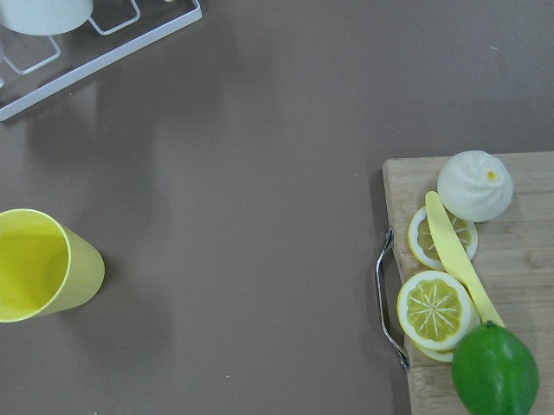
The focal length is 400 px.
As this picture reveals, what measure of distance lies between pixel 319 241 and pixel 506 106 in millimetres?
222

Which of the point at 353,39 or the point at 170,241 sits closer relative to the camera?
the point at 170,241

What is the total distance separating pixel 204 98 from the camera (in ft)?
1.282

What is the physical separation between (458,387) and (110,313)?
286 millimetres

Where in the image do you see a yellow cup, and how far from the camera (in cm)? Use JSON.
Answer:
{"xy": [38, 264], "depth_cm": 34.2}

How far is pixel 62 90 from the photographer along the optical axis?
396 mm

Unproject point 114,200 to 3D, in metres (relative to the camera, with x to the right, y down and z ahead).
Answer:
(-0.151, -0.009, 0.373)

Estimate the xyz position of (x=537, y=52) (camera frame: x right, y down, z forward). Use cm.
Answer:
(25.6, -15.5, 39.4)

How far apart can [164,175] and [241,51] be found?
0.145 meters

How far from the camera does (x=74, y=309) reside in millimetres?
354

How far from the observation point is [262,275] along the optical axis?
1.170 feet

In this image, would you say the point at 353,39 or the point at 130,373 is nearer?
the point at 130,373

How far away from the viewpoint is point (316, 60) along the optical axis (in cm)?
39.7

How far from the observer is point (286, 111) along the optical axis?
0.387 meters

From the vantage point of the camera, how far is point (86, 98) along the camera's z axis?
1.290ft

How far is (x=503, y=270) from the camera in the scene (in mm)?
338

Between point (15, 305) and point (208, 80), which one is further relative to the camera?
point (208, 80)

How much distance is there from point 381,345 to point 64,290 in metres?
0.255
